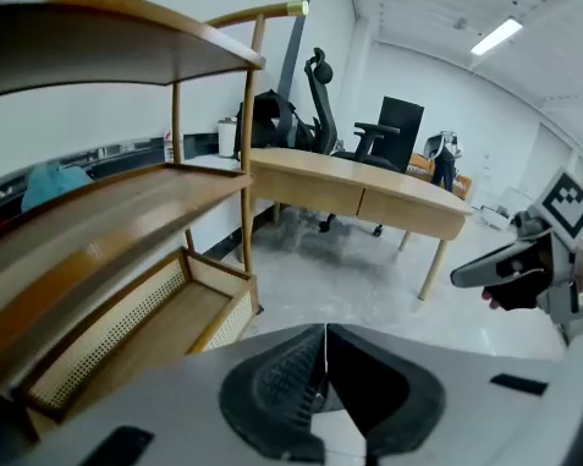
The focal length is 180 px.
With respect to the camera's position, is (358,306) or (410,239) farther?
(410,239)

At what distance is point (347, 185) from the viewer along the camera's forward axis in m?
0.56

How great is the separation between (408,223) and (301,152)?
648mm

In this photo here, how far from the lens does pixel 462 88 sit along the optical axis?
6.910 ft

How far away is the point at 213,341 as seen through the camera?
0.38 m

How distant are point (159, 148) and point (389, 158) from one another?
70.95 inches

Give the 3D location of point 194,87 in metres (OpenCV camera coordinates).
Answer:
(-0.414, -0.586, 0.613)

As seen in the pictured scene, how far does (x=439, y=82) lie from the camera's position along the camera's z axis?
2266 mm

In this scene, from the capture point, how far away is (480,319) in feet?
1.88

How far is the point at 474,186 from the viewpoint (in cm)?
271.2

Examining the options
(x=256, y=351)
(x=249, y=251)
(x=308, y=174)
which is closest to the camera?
(x=256, y=351)

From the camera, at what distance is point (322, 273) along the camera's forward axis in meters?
0.83

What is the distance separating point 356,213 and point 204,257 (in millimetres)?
518

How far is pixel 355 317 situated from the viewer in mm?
632

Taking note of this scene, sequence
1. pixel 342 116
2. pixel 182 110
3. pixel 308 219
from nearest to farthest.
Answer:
1. pixel 182 110
2. pixel 308 219
3. pixel 342 116

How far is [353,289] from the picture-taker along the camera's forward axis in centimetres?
76.1

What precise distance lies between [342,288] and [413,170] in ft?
10.62

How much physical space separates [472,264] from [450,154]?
118.93 inches

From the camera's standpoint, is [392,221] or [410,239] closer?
[392,221]

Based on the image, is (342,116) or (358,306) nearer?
(358,306)

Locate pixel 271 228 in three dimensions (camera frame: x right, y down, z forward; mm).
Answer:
(-121, -30, 1140)

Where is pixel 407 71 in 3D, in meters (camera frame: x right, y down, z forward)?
(2.108, -3.162, 2.425)

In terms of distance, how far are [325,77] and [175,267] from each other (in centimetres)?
143.7
